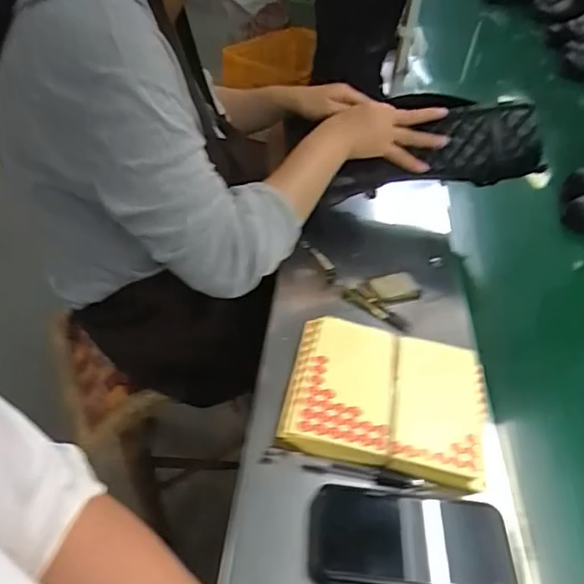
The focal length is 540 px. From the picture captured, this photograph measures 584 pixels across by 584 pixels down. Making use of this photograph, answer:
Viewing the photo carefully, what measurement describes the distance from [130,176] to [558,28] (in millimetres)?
1849

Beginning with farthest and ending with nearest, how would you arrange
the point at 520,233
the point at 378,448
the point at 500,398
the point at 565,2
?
the point at 565,2, the point at 500,398, the point at 520,233, the point at 378,448

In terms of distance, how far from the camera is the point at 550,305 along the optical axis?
41.34 inches

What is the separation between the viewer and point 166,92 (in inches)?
20.73

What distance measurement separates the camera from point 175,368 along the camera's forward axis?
0.802m

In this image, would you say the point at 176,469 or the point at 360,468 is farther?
the point at 176,469

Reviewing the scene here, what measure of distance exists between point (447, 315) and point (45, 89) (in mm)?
679

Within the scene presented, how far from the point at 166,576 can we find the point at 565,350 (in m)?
0.971

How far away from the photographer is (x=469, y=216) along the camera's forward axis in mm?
964

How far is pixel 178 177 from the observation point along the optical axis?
54.3 cm

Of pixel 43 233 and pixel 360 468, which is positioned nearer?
pixel 360 468

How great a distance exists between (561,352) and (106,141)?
95.2 centimetres

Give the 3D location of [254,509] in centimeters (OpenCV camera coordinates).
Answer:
(-3.5, 20.2, 50.2)

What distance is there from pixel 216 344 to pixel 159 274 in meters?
0.129

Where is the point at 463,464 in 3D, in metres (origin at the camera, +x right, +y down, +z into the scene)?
(0.156, 0.157, 0.491)

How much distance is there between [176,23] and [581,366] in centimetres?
93.7

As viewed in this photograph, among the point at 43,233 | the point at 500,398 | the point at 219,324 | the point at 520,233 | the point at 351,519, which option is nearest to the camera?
the point at 351,519

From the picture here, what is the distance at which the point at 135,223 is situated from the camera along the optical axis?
0.580 metres

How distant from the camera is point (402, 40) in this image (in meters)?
1.363

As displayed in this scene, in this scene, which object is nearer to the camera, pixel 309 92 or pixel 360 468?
pixel 360 468

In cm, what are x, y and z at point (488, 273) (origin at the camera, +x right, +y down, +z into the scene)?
(38.6, -3.7, 106.1)

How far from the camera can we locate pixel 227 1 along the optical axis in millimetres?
589

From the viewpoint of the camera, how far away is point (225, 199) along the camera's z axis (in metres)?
0.599
